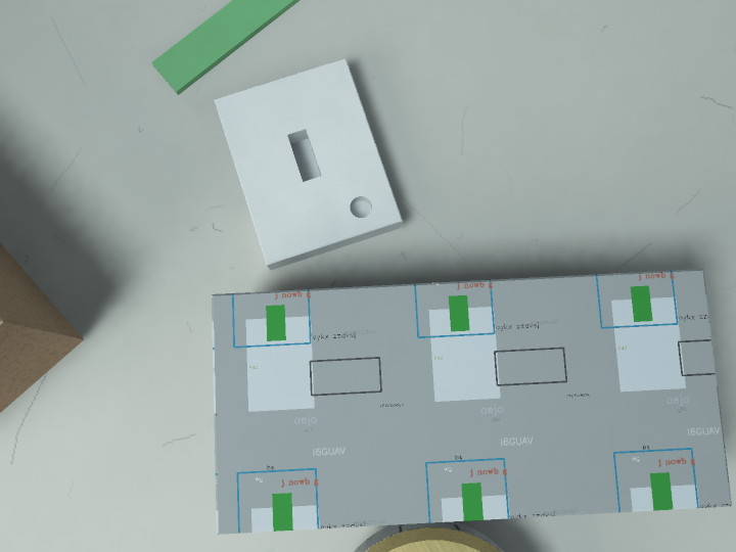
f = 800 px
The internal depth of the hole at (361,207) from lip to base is 8 mm.
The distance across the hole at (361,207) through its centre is 10 mm.
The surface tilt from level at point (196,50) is 0 deg.
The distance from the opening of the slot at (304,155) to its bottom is 13 mm.
